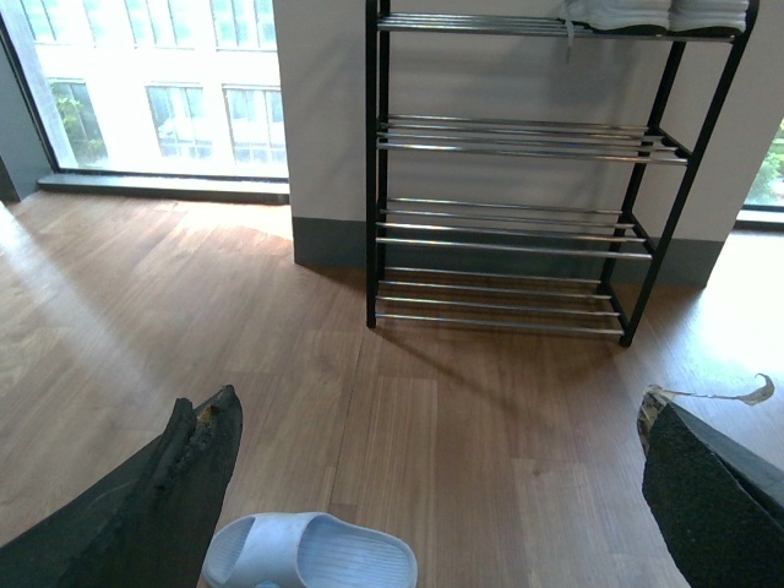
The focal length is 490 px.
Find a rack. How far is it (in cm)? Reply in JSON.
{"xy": [431, 290], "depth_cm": 109.4}
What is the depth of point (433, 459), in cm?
69.9
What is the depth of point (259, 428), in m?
0.736
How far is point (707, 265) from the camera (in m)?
1.142
